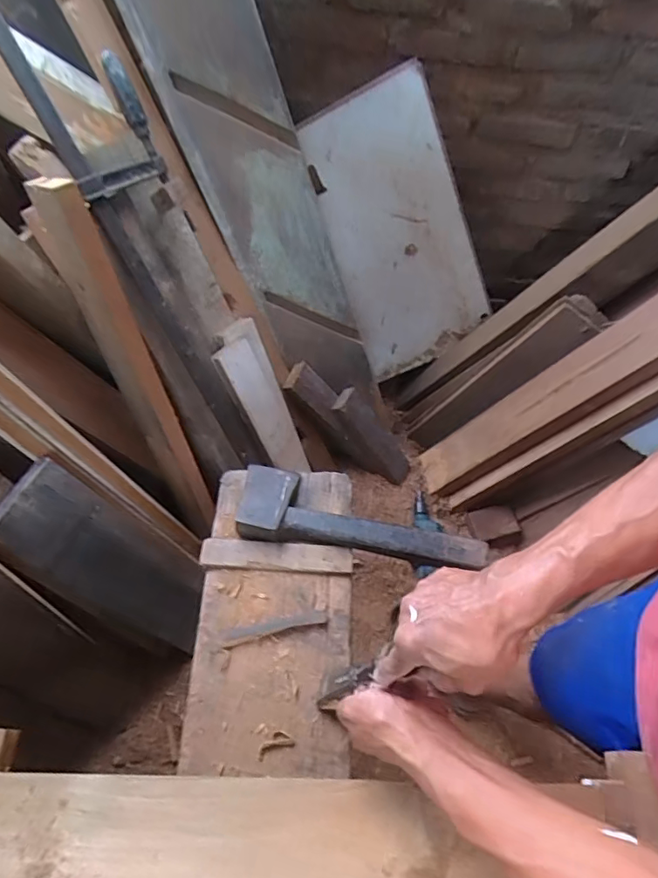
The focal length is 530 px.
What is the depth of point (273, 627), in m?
0.64
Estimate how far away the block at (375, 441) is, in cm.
131.0
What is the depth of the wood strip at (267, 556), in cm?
68.4
